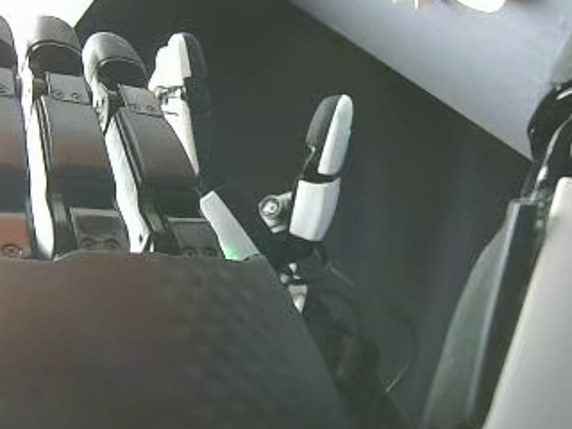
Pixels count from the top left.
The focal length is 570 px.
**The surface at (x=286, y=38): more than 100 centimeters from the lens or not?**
no

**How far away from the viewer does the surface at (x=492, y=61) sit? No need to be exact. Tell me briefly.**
62 centimeters.

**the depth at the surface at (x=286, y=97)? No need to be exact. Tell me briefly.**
Roughly 81 centimeters.

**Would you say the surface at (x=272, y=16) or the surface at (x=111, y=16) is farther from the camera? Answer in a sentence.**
The surface at (x=272, y=16) is further.

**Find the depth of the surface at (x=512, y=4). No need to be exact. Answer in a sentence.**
It's about 49 centimeters away.

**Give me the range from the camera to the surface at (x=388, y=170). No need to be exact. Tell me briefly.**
79 centimeters or so.

